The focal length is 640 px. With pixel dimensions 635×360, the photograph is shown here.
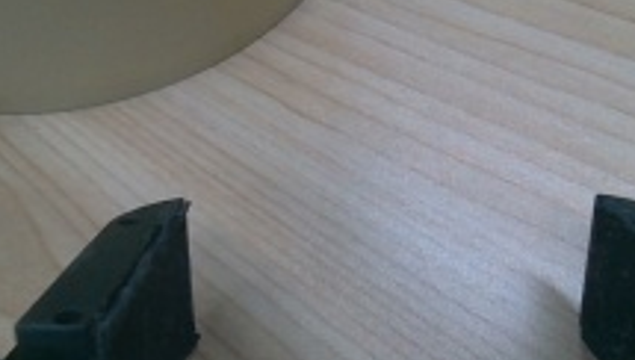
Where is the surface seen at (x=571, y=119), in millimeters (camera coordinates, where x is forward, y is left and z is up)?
(126, -50, 12)

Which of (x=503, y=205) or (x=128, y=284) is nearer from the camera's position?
(x=128, y=284)

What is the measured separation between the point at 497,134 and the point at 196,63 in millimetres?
62

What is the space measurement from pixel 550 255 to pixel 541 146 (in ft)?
0.076

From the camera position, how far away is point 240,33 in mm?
133

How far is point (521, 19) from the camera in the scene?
14.0 cm

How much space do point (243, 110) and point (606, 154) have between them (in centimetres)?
7.1

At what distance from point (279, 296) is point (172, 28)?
0.176 feet

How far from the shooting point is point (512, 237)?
0.370ft

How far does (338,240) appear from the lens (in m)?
0.113

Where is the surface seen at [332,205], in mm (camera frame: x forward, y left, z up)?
(117, -3, -5)

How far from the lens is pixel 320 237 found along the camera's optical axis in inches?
4.47

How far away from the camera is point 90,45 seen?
11.6 centimetres

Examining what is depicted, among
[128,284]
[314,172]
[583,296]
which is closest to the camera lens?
[128,284]

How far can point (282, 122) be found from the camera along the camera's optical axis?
0.127m

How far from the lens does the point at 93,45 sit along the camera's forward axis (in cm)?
11.7

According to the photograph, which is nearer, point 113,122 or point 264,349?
point 264,349

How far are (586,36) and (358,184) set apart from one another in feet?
0.204

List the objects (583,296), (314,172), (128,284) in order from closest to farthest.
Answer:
(128,284) < (583,296) < (314,172)

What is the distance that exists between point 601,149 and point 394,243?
0.149 feet

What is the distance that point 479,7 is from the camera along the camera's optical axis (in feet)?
0.468

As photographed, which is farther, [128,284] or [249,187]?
[249,187]

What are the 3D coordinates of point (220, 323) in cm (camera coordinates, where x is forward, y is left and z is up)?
(10.6, 1.6, -2.4)
